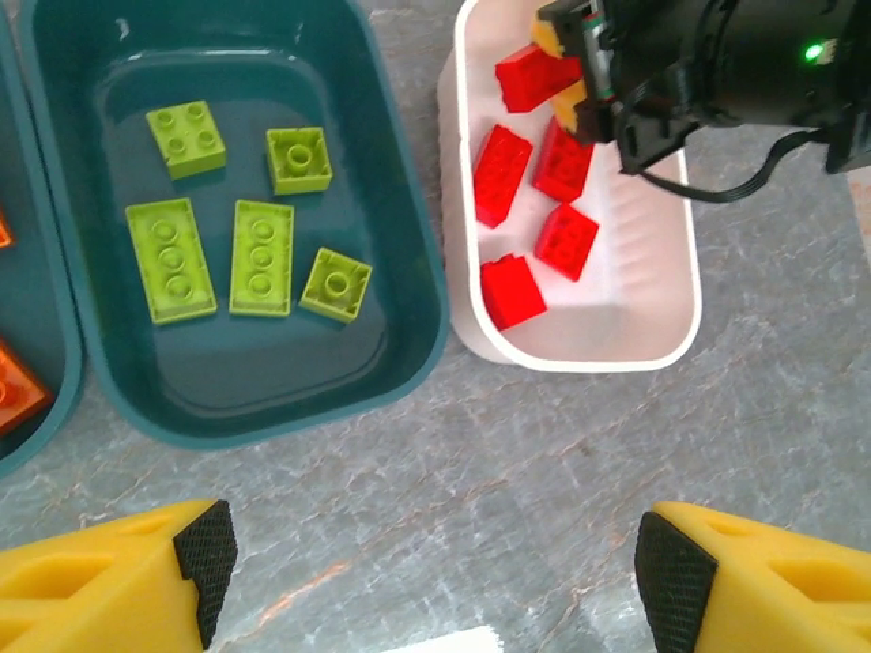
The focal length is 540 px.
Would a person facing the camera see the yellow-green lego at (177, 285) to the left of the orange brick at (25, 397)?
yes
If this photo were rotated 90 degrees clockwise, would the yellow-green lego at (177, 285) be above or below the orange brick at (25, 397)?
below
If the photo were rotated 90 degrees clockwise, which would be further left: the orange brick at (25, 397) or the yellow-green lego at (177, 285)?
the orange brick
